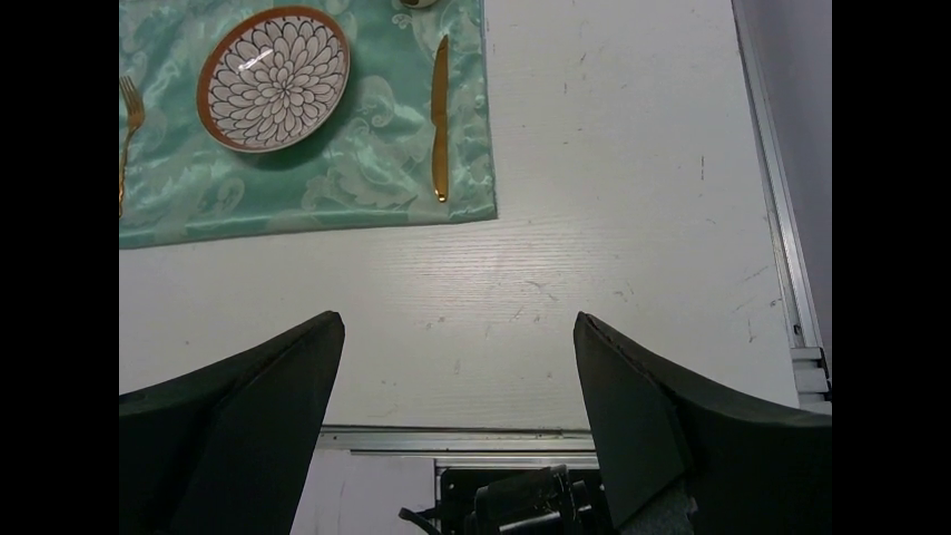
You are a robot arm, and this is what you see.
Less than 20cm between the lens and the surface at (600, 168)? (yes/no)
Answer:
no
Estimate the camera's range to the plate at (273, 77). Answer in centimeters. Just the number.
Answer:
55.9
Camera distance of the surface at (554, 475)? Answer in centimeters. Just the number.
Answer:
29.1
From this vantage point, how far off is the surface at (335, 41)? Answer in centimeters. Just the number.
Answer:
53.6
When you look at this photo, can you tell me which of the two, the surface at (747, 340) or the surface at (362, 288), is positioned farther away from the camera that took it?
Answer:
surface at (362, 288)
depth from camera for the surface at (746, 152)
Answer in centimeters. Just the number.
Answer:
43.8
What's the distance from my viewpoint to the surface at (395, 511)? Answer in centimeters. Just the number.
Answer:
41.7
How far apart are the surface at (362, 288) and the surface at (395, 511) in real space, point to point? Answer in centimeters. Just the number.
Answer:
22.7
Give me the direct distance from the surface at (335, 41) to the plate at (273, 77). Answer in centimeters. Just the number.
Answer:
9.7
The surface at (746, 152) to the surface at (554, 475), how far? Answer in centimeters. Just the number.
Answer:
37.1
